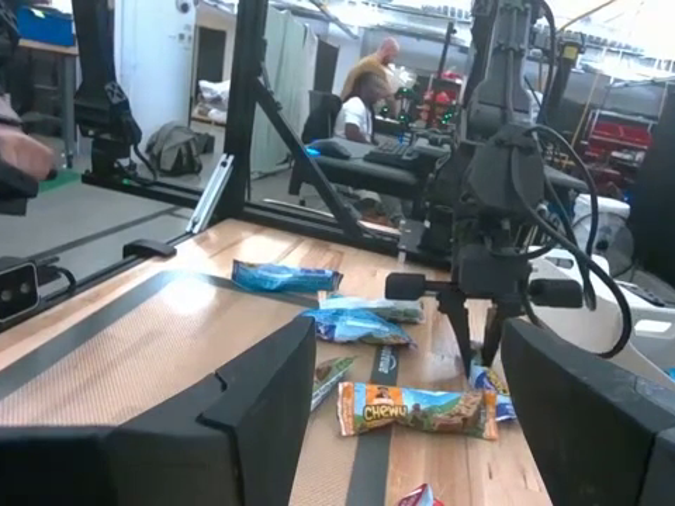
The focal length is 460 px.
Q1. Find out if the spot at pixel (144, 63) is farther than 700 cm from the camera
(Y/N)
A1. N

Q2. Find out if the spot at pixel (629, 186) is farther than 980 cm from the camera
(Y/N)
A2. N

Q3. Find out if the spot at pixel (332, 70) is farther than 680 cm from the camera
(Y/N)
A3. N

